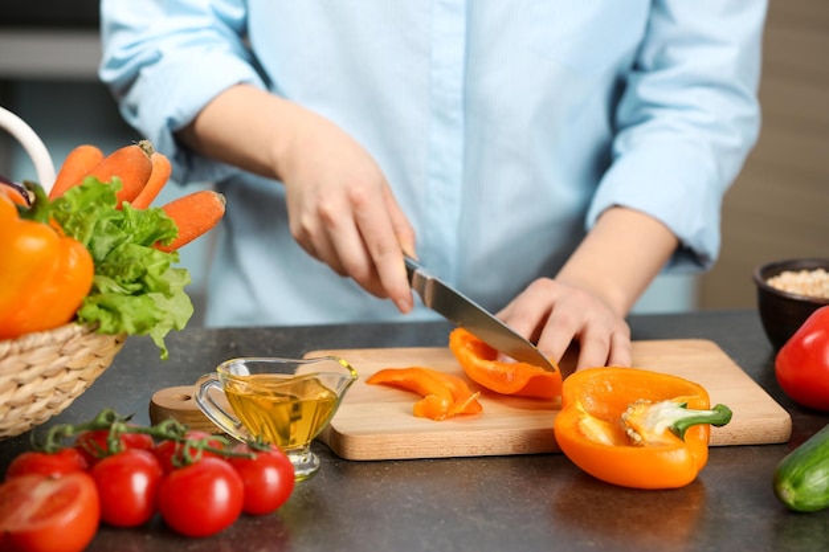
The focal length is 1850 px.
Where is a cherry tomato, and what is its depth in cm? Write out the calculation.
Pixel: (201, 498)
Opposite edges: (162, 514), (241, 481)
Size in the image = √((241 - 162)² + (514 - 481)²) = 86 px
True size ≈ 4.3 cm
Distance = focal length · true size / size in the image = 1850 · 4.3 / 86 = 92.5 cm
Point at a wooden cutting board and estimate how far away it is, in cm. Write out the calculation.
Pixel: (525, 418)
Opposite edges: (330, 422), (767, 395)
Size in the image = √((767 - 330)² + (422 - 395)²) = 438 px
True size ≈ 25.7 cm
Distance = focal length · true size / size in the image = 1850 · 25.7 / 438 = 108.6 cm
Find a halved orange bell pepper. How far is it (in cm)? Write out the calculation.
Pixel: (636, 426)
Opposite edges: (558, 414), (707, 437)
Size in the image = √((707 - 558)² + (437 - 414)²) = 151 px
True size ≈ 8.4 cm
Distance = focal length · true size / size in the image = 1850 · 8.4 / 151 = 102.9 cm
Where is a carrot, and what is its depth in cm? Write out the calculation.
Pixel: (194, 216)
Opposite edges: (158, 248), (220, 193)
Size in the image = √((220 - 158)² + (248 - 193)²) = 83 px
True size ≈ 4.7 cm
Distance = focal length · true size / size in the image = 1850 · 4.7 / 83 = 104.8 cm
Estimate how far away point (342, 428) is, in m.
1.057
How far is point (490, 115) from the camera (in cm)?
135.7
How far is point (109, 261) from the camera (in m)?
0.990
